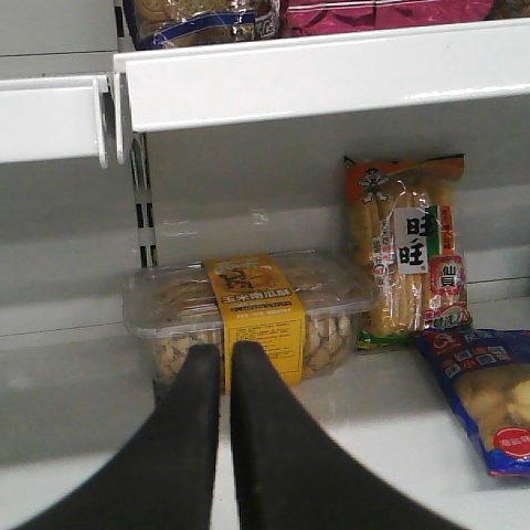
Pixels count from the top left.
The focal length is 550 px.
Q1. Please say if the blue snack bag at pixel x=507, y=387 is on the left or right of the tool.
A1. Right!

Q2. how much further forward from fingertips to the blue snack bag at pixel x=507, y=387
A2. 10.7 inches from the fingertips.

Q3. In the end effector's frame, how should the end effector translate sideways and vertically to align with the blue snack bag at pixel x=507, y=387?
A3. Move the gripper 9.2 inches right and 7.5 inches down.

